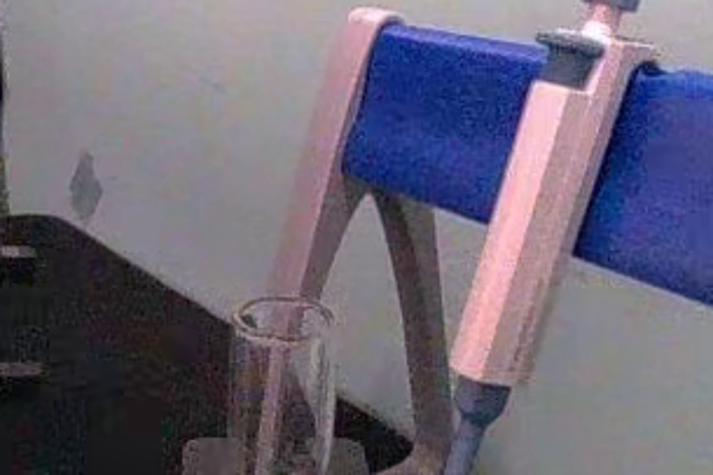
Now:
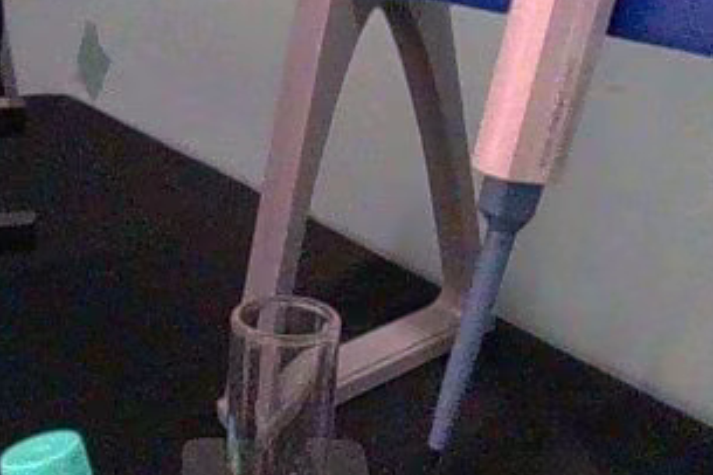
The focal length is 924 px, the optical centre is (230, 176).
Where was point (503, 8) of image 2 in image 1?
[482, 221]
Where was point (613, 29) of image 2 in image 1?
[577, 252]
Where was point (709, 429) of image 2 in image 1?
out of view
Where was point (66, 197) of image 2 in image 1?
[55, 327]
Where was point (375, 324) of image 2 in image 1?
out of view
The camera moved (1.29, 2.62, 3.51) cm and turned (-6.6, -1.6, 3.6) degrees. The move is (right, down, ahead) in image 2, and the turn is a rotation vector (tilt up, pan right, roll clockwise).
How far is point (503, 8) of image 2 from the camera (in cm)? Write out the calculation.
Match in image 1: (482, 221)
Lens distortion: small
With the camera's turn undone = (482, 221) rotated by (6.6, 1.6, -3.6) degrees = (509, 98)
Parallax in y = 98 − 8 = 90 px
Pixels from centre = 98 − 176 = -78 px
Depth = (focal length × move down − pixels from centre × move ahead) ÷ parallax = (924 × 2.62 − (-78) × 3.51) ÷ 90 = (2420.88 − (-273.78)) ÷ 90 = 2694.66 ÷ 90 = 29.9 cm
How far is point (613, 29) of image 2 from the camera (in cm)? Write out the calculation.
Match in image 1: (577, 252)
Lens distortion: small
With the camera's turn undone = (577, 252) rotated by (6.6, 1.6, -3.6) degrees = (607, 123)
Parallax in y = 123 − 29 = 94 px
Pixels from centre = 123 − 176 = -53 px
Depth = (focal length × move down − pixels from centre × move ahead) ÷ parallax = (924 × 2.62 − (-53) × 3.51) ÷ 94 = (2420.88 − (-186.03)) ÷ 94 = 2606.91 ÷ 94 = 27.7 cm
